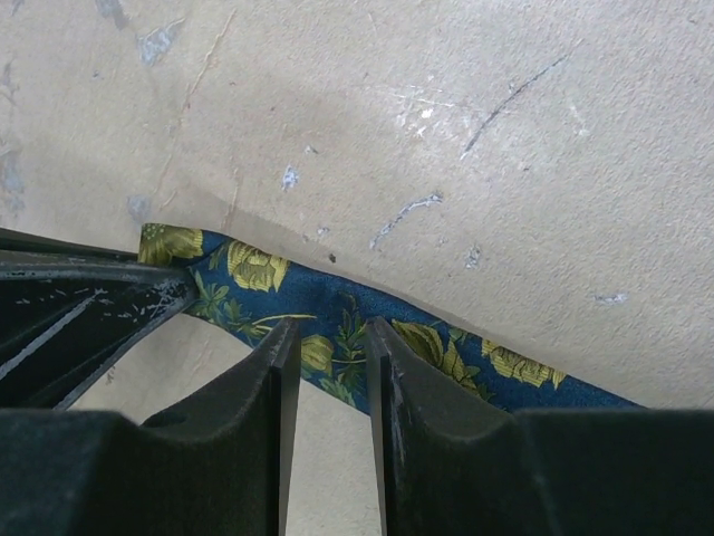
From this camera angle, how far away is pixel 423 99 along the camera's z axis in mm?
145

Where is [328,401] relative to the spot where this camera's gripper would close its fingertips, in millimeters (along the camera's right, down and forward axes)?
(-3, 31, 27)

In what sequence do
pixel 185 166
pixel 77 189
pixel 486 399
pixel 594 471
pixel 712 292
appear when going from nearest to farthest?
pixel 594 471
pixel 712 292
pixel 486 399
pixel 185 166
pixel 77 189

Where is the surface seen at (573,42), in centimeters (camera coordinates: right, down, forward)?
(5.5, -5.7, 12.4)

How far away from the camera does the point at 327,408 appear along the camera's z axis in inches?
6.96

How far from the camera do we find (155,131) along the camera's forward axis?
0.201m

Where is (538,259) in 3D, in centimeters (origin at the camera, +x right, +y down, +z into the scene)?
(5.0, -0.2, 13.5)

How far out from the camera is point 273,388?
0.096m

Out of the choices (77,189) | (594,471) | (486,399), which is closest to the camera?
(594,471)

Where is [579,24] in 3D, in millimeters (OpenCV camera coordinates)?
(55, -61, 123)

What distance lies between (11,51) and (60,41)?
0.045 m

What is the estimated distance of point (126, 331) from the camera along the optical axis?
0.164 metres

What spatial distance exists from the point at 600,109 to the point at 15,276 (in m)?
0.163

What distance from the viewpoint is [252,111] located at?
17.5 cm

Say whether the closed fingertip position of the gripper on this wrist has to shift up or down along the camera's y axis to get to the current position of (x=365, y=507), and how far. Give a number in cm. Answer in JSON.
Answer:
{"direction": "down", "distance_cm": 6.9}

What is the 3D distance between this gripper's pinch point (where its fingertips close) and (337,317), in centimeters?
1.1

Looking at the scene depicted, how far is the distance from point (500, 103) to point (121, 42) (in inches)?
6.50

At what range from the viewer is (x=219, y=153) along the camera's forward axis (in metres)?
0.185

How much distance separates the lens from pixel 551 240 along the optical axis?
13.3 centimetres

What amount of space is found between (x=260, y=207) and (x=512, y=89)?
0.094 metres

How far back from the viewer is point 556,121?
0.422 ft

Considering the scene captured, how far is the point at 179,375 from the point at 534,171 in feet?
0.558

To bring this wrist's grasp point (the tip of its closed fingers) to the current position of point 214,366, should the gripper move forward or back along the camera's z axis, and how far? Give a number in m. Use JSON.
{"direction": "forward", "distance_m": 0.054}

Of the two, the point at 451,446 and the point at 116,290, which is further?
the point at 116,290

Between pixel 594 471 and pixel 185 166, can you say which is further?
pixel 185 166

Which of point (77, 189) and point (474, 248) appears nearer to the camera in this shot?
point (474, 248)

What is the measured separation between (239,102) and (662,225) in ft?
0.461
